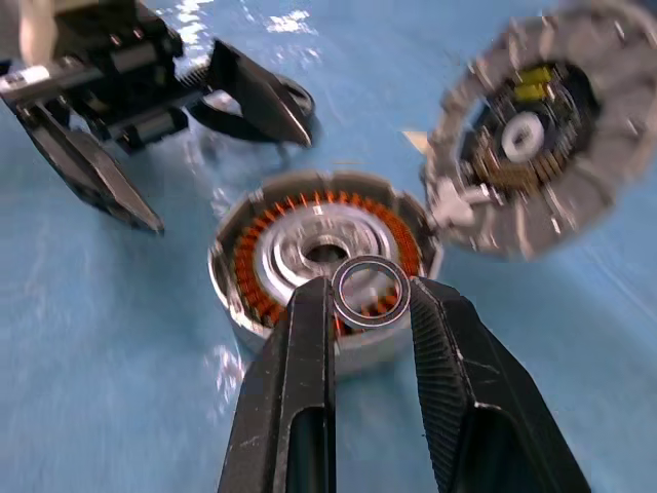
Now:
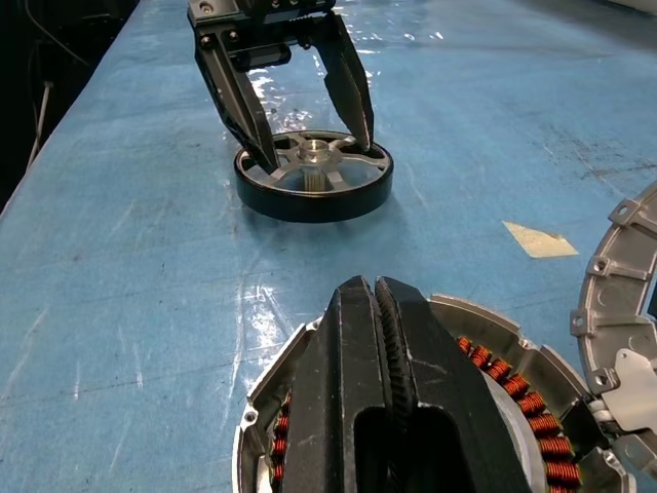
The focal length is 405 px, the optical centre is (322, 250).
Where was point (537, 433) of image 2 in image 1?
[398, 242]
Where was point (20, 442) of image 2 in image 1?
[52, 299]
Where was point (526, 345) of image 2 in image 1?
[395, 195]
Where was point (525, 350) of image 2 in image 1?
[395, 198]
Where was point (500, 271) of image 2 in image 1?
[396, 163]
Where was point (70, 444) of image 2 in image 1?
[90, 297]
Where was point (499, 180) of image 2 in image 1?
[402, 98]
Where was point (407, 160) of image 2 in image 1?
[328, 88]
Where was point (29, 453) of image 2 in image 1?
[61, 305]
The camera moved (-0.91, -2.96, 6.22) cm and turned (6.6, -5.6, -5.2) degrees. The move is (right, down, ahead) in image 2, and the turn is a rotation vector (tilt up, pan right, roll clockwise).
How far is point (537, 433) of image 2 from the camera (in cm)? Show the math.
Match in image 1: (398, 242)
Lens distortion: small
With the camera's turn undone = (398, 242) rotated by (-6.6, 5.6, 5.2) degrees = (439, 298)
Parallax in y = 298 - 433 = -135 px
Pixels from centre = 298 - 250 = 48 px
Depth = (focal length * move down - pixels from centre * move ahead) / parallax = (405 * (-2.96) - 48 * 6.22) / (-135) = (-1198.8 - 298.56) / (-135) = -1497.36 / (-135) = 11.1 cm
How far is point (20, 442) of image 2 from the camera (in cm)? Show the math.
Match in image 1: (52, 299)
Lens distortion: small
With the camera's turn undone = (52, 299) rotated by (-6.6, 5.6, 5.2) degrees = (97, 321)
Parallax in y = 321 - 442 = -121 px
Pixels from centre = 321 - 250 = 71 px
Depth = (focal length * move down - pixels from centre * move ahead) / parallax = (405 * (-2.96) - 71 * 6.22) / (-121) = (-1198.8 - 441.62) / (-121) = -1640.42 / (-121) = 13.6 cm
